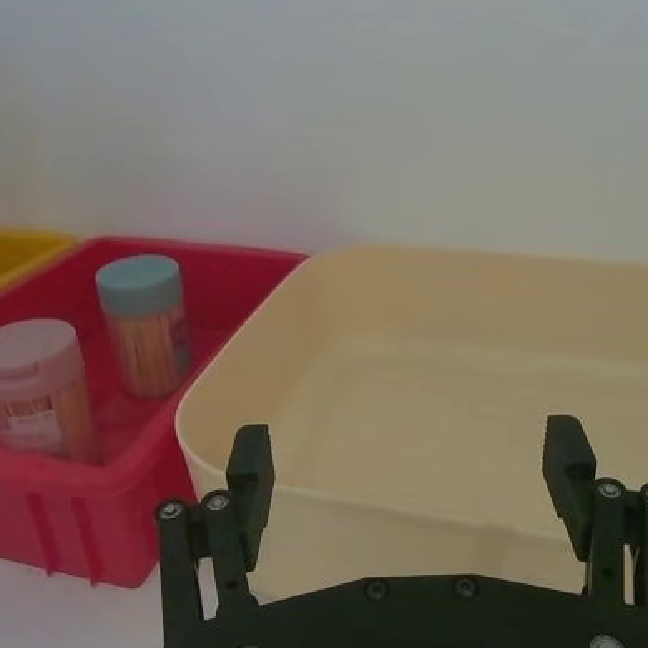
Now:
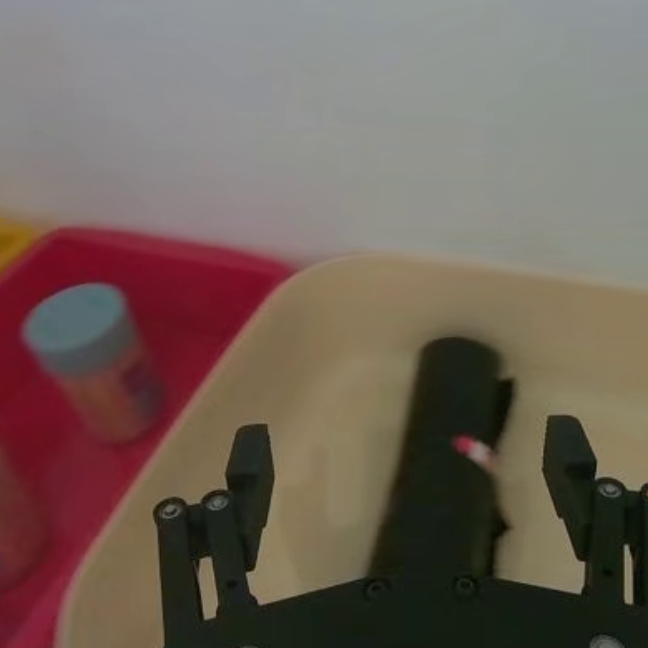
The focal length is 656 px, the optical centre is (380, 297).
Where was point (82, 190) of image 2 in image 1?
[123, 206]
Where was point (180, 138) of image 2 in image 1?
[226, 156]
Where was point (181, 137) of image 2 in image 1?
[228, 154]
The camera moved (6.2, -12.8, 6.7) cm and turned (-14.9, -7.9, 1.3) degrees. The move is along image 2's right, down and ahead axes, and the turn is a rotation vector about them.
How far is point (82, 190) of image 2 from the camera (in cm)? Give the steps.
Match in image 1: (123, 206)
Lens distortion: small
Without the rotation = (123, 206) rotated by (14.9, 7.9, -1.3) degrees = (205, 35)
Disparity in y = 35 - 190 = -155 px
Pixels from centre = 35 - 297 = -262 px
Depth = (focal length * move down - pixels from centre * move ahead) / disparity = (656 * (-12.8) - (-262) * 6.7) / (-155) = (-8396.8 - (-1755.4)) / (-155) = -6641.4 / (-155) = 42.8 cm
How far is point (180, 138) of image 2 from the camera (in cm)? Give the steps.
Match in image 1: (226, 156)
Lens distortion: small
Without the rotation = (226, 156) rotated by (14.9, 7.9, -1.3) degrees = (304, -29)
Disparity in y = -29 - 138 = -167 px
Pixels from centre = -29 - 297 = -326 px
Depth = (focal length * move down - pixels from centre * move ahead) / disparity = (656 * (-12.8) - (-326) * 6.7) / (-167) = (-8396.8 - (-2184.2)) / (-167) = -6212.6 / (-167) = 37.2 cm
